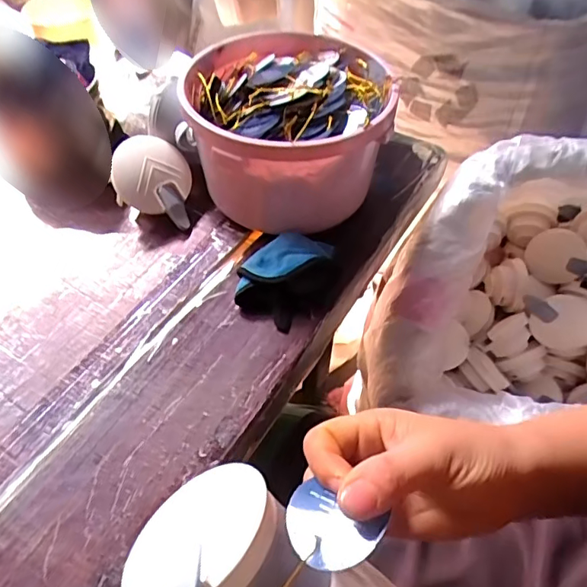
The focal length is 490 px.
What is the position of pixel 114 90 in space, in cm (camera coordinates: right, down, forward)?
(-23.9, -27.1, 65.7)

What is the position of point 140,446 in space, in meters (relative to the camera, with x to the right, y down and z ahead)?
(-0.127, 0.127, 0.407)

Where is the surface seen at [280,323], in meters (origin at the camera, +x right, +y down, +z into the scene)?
(-0.013, 0.030, 0.483)

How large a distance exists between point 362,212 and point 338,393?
0.70m

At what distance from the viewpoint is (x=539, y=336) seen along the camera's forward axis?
74.1 centimetres

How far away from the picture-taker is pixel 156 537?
0.893ft

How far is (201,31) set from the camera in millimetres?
1672

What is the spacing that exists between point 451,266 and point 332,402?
662 mm

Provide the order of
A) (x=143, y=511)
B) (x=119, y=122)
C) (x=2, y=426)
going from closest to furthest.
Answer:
(x=143, y=511) → (x=2, y=426) → (x=119, y=122)

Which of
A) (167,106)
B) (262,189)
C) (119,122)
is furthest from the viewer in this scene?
(119,122)

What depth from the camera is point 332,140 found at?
0.45 m

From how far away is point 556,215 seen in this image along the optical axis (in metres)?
0.78

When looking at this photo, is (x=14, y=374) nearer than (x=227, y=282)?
Yes

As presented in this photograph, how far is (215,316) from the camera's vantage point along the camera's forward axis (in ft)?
1.61

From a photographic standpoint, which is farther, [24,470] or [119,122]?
[119,122]

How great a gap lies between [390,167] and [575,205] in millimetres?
314

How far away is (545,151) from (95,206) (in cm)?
54.3

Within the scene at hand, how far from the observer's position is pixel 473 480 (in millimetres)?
245

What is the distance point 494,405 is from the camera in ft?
1.69

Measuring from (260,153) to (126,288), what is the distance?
0.642 ft

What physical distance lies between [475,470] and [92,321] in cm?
38.0

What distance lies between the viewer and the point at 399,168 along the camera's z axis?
2.074 feet

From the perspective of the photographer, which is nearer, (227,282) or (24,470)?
(24,470)
